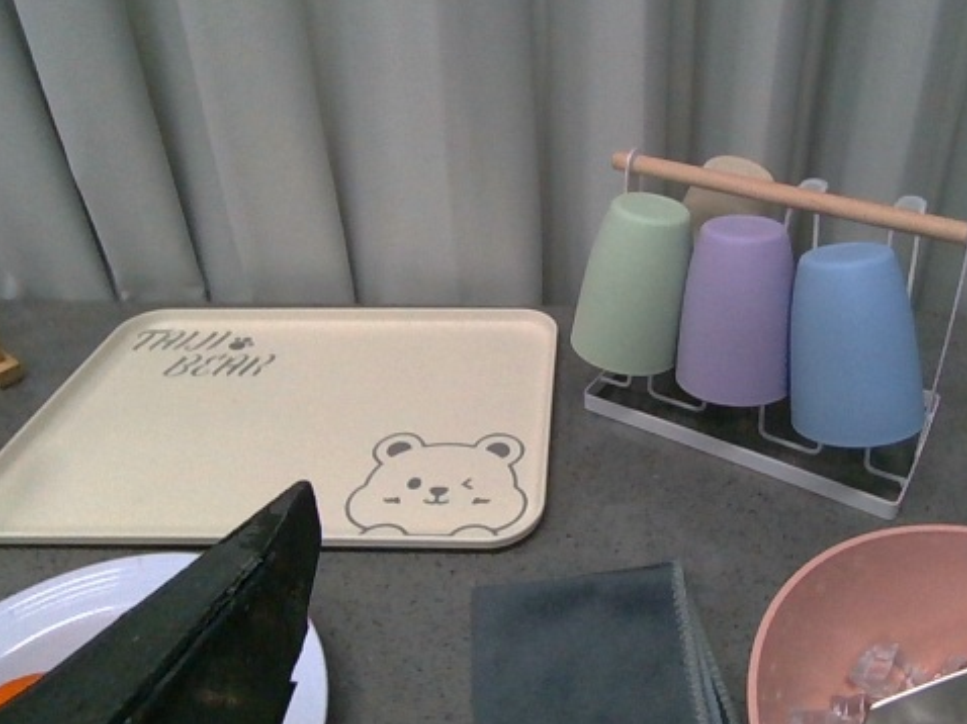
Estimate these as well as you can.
Question: Turned upside down by a half turn, would the image show the plate at (43, 623) in its right half? Return JSON.
Answer: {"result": "yes"}

Question: Pushing the plate at (43, 623) rightward: does that bring it nearer the image centre? Return JSON.
Answer: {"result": "yes"}

